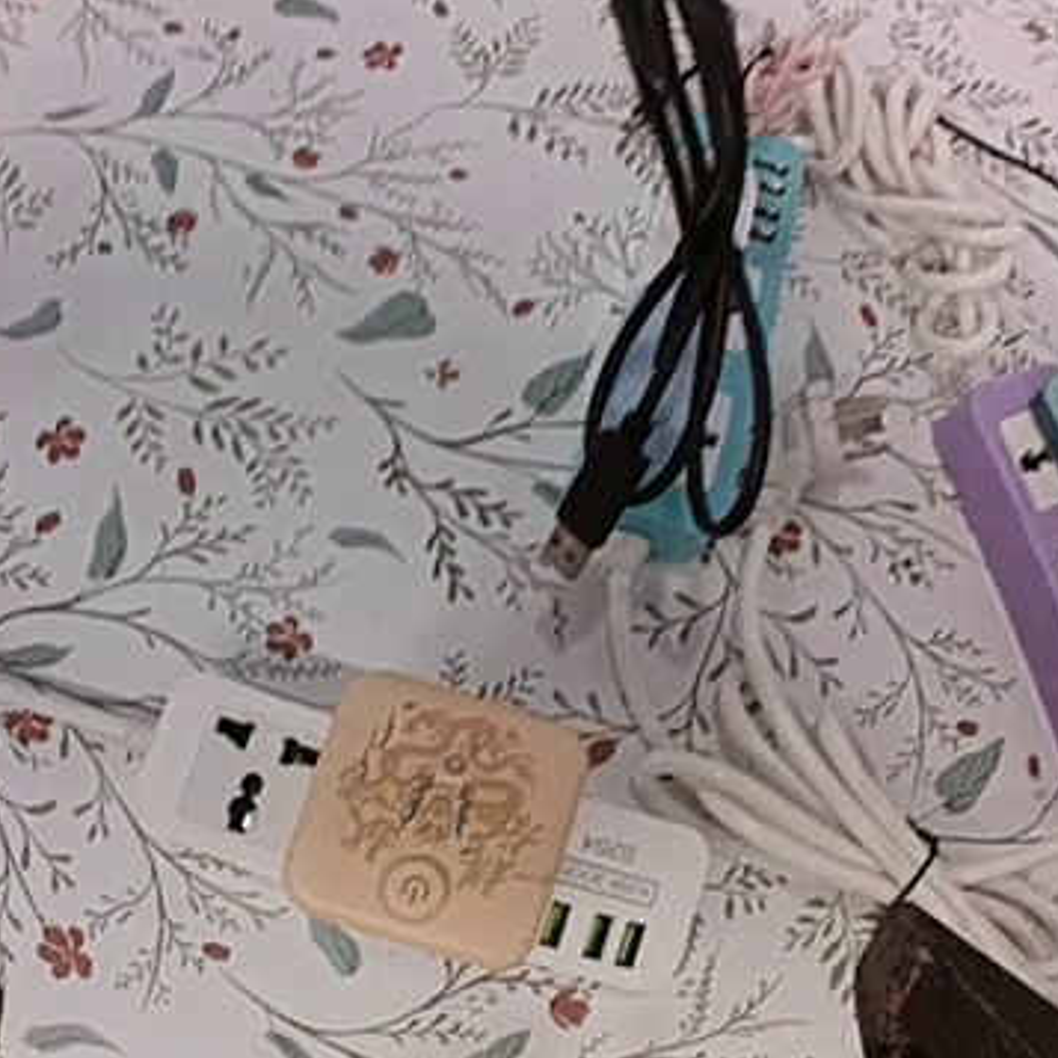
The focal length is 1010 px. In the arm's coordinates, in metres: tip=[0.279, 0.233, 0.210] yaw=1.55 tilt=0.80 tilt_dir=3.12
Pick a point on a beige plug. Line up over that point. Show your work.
Beige plug: at (443, 795)
Where the gripper would land: (426, 905)
Gap right in the image ≈ 0.004 m
Gap up in the image ≈ 0.024 m
Image right, in the arm's axes = (cos(yaw), sin(yaw)) = (cos(1.55), sin(1.55)) = (0.021, 1.000)
Image up, in the arm's axes = (-sin(yaw), cos(yaw)) = (-1.000, 0.021)
Move = gap right × image right + gap up × image up = 0.004 × (0.021, 1.000) + 0.024 × (-1.000, 0.021) = (-0.024, 0.005) m
New position = tip + move = (0.279, 0.233) + (-0.024, 0.005) = (0.255, 0.238) m
Length of the move = √((-0.024)² + 0.005²) = 0.025 m
Lined up already (within 0.02 m)? 0.025 ≥ 0.02, so no
